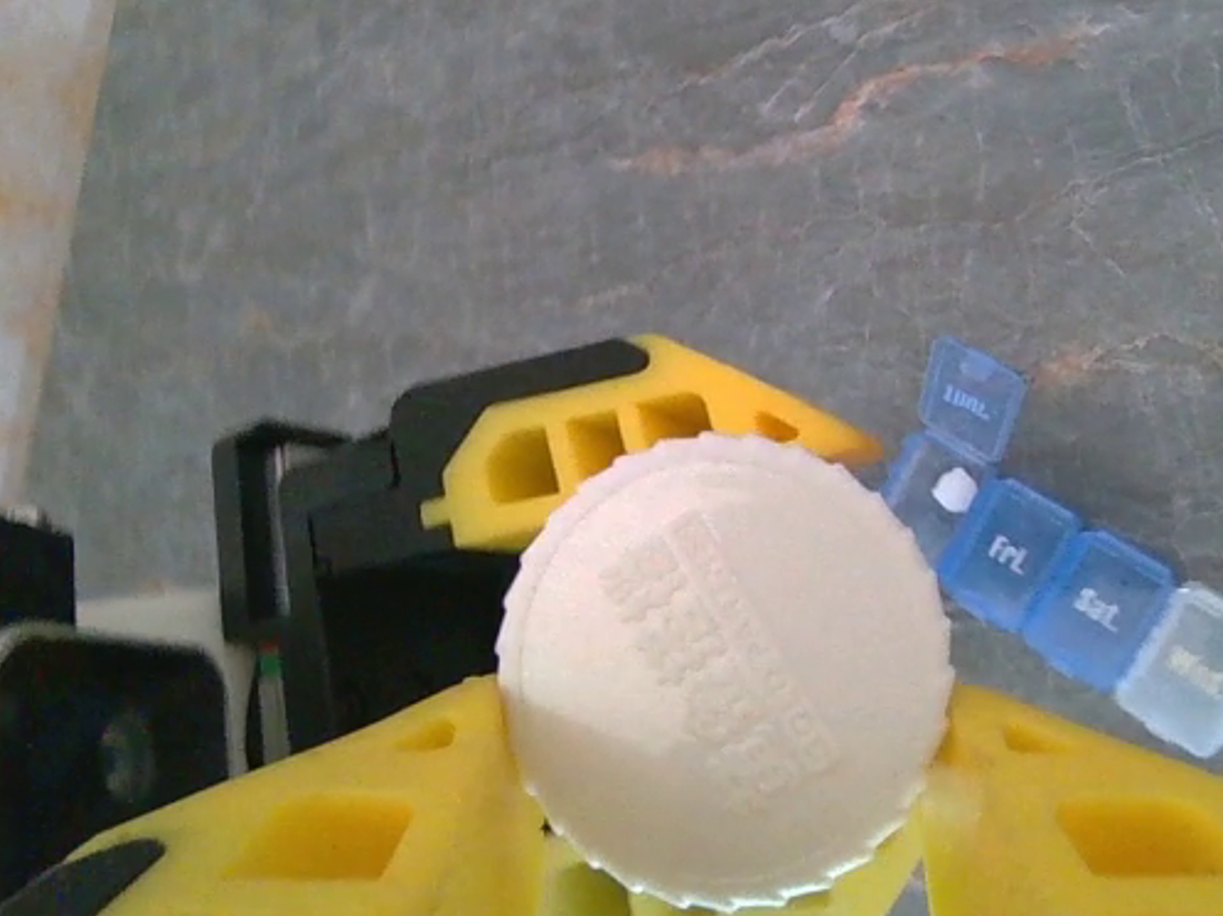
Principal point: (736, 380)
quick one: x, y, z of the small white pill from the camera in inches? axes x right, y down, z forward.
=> (2.6, 1.3, 11.8)
